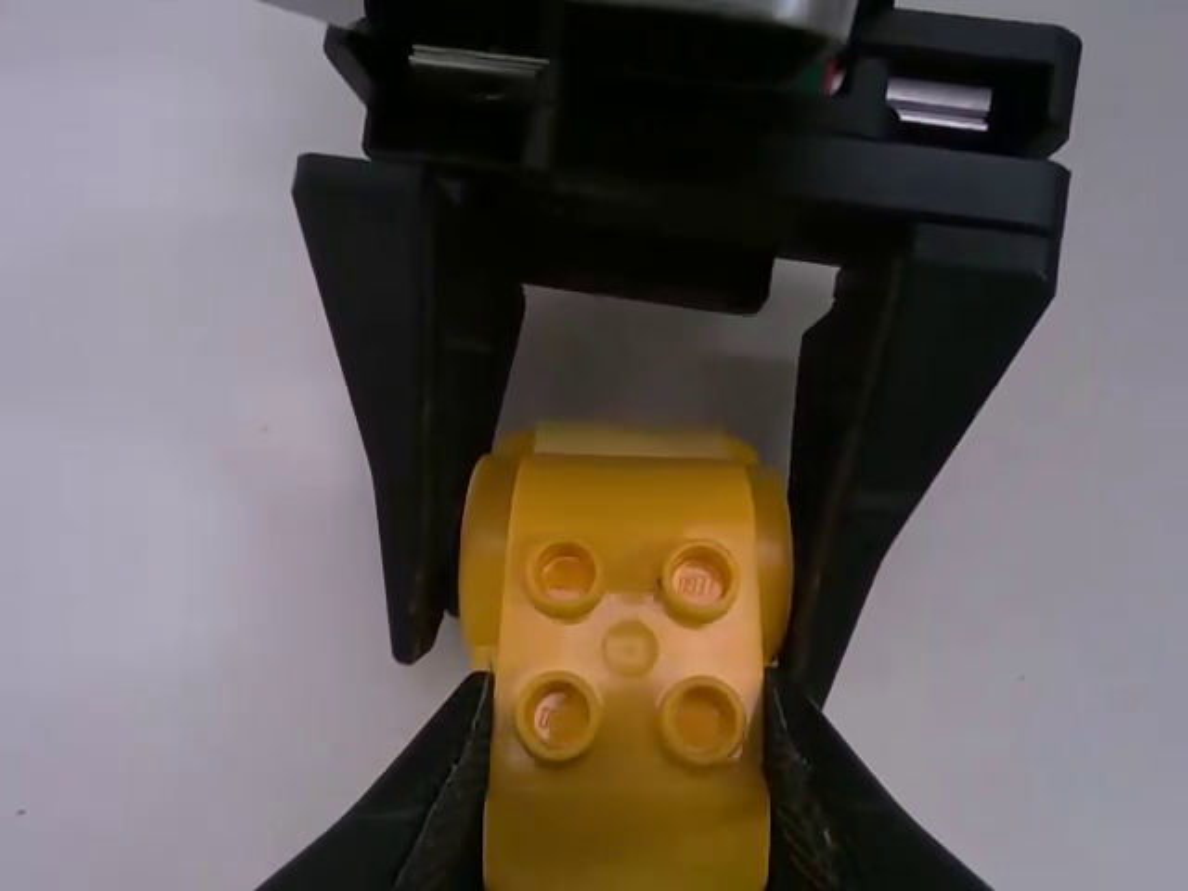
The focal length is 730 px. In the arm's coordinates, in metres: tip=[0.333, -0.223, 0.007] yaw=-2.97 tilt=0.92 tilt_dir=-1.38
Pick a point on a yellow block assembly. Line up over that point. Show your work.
Yellow block assembly: at (630, 633)
Spot straight below the gripper: (613, 715)
Offset right in the picture ≈ 0.002 m
Offset up in the picture ≈ 0.008 m
Picture right, in the arm's axes = (cos(yaw), sin(yaw)) = (cos(-2.97), sin(-2.97)) = (-0.985, -0.171)
Picture up, in the arm's axes = (-sin(yaw), cos(yaw)) = (0.171, -0.985)
Move = offset right × picture right + offset up × picture up = 0.002 × (-0.985, -0.171) + 0.008 × (0.171, -0.985) = (-0.001, -0.008) m
New position = tip + move = (0.333, -0.223) + (-0.001, -0.008) = (0.332, -0.231) m
Length of the move = √((-0.001)² + (-0.008)²) = 0.008 m
Lined up before the move (within 0.02 m)? 0.008 < 0.02, so yes
